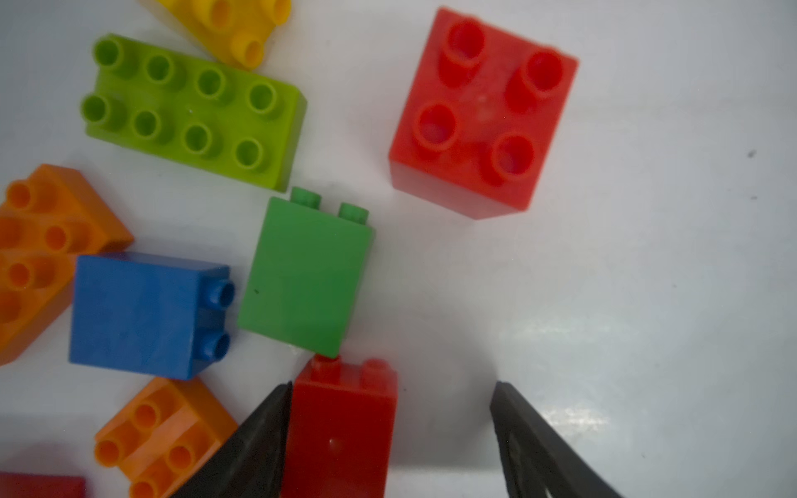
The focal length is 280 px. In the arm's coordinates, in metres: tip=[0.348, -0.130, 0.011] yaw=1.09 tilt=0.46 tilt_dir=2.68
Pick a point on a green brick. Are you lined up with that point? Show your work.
Green brick: at (306, 275)
Where the gripper would land: (395, 400)
Error right in the picture ~ -0.025 m
Error up in the picture ~ 0.042 m
Picture right, in the arm's axes = (cos(yaw), sin(yaw)) = (cos(1.09), sin(1.09)) = (0.462, 0.887)
Picture up, in the arm's axes = (-sin(yaw), cos(yaw)) = (-0.887, 0.462)
Move = error right * picture right + error up * picture up = -0.025 * (0.462, 0.887) + 0.042 * (-0.887, 0.462) = (-0.049, -0.003) m
Target = tip + move = (0.348, -0.130) + (-0.049, -0.003) = (0.299, -0.133) m
Distance to move = sqrt((-0.049)**2 + (-0.003)**2) = 0.049 m
Lined up (within 0.02 m)? 0.049 >= 0.02, so no
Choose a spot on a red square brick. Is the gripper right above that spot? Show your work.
Red square brick: at (479, 117)
Where the gripper would land: (395, 400)
Error right in the picture ~ 0.018 m
Error up in the picture ~ 0.076 m
Picture right, in the arm's axes = (cos(yaw), sin(yaw)) = (cos(1.09), sin(1.09)) = (0.462, 0.887)
Picture up, in the arm's axes = (-sin(yaw), cos(yaw)) = (-0.887, 0.462)
Move = error right * picture right + error up * picture up = 0.018 * (0.462, 0.887) + 0.076 * (-0.887, 0.462) = (-0.059, 0.051) m
Target = tip + move = (0.348, -0.130) + (-0.059, 0.051) = (0.289, -0.079) m
Distance to move = sqrt((-0.059)**2 + 0.051**2) = 0.078 m
Lined up (within 0.02 m)? 0.078 >= 0.02, so no
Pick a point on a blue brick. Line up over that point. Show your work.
Blue brick: at (138, 315)
Where the gripper would land: (395, 400)
Error right in the picture ~ -0.076 m
Error up in the picture ~ 0.031 m
Picture right, in the arm's axes = (cos(yaw), sin(yaw)) = (cos(1.09), sin(1.09)) = (0.462, 0.887)
Picture up, in the arm's axes = (-sin(yaw), cos(yaw)) = (-0.887, 0.462)
Move = error right * picture right + error up * picture up = -0.076 * (0.462, 0.887) + 0.031 * (-0.887, 0.462) = (-0.063, -0.053) m
Target = tip + move = (0.348, -0.130) + (-0.063, -0.053) = (0.285, -0.183) m
Distance to move = sqrt((-0.063)**2 + (-0.053)**2) = 0.082 m
Lined up already (within 0.02 m)? 0.082 >= 0.02, so no
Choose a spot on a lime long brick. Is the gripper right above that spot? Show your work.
Lime long brick: at (194, 113)
Where the gripper would land: (395, 400)
Error right in the picture ~ -0.062 m
Error up in the picture ~ 0.088 m
Picture right, in the arm's axes = (cos(yaw), sin(yaw)) = (cos(1.09), sin(1.09)) = (0.462, 0.887)
Picture up, in the arm's axes = (-sin(yaw), cos(yaw)) = (-0.887, 0.462)
Move = error right * picture right + error up * picture up = -0.062 * (0.462, 0.887) + 0.088 * (-0.887, 0.462) = (-0.107, -0.014) m
Target = tip + move = (0.348, -0.130) + (-0.107, -0.014) = (0.241, -0.144) m
Distance to move = sqrt((-0.107)**2 + (-0.014)**2) = 0.108 m
Lined up (within 0.02 m)? 0.108 >= 0.02, so no
